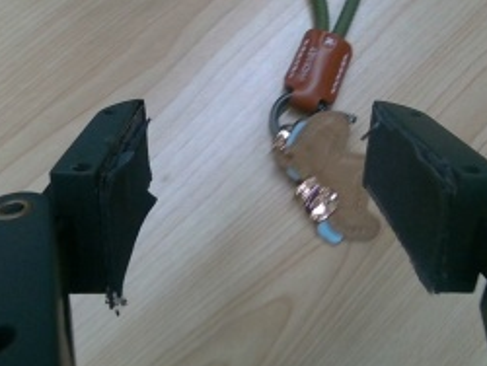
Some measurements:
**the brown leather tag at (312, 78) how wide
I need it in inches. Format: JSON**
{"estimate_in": 0.9}

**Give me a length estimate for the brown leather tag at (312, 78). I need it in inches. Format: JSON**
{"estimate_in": 1.6}

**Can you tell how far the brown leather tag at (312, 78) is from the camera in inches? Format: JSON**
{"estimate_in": 7.8}

